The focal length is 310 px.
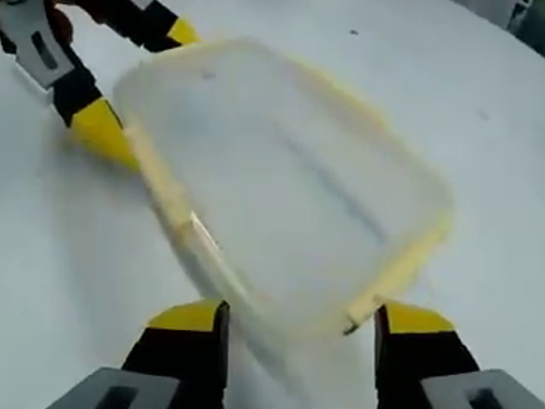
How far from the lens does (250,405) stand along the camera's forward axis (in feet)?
0.44

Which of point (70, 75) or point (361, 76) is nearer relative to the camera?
point (70, 75)

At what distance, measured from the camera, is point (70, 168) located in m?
0.21

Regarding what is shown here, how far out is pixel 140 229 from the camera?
0.609ft

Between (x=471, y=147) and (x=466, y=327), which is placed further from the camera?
(x=471, y=147)

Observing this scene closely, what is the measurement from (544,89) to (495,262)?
474 millimetres

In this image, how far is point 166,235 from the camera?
0.608 ft

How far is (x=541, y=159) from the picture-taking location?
0.868ft

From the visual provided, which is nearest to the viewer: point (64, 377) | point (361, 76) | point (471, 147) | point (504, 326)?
point (64, 377)

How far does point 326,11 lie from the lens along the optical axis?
0.43 metres

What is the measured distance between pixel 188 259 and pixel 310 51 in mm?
279

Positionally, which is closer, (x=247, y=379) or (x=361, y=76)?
(x=247, y=379)

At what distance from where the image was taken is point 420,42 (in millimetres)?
405

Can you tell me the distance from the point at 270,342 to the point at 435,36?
542 millimetres

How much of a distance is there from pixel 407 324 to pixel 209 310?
6.4 centimetres

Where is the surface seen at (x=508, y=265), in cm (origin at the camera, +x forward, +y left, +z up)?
(18.6, -17.5, -5.2)

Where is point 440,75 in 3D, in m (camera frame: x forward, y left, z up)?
(0.343, -0.218, 0.165)

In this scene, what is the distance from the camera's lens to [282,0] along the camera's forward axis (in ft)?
1.47

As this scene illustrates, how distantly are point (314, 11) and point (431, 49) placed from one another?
19.4 cm

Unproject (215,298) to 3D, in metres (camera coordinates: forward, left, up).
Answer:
(0.166, 0.031, -0.052)

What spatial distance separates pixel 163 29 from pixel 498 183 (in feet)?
1.00

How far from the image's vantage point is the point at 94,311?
15.1cm

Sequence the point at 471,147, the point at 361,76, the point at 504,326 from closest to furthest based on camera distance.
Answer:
the point at 504,326
the point at 471,147
the point at 361,76
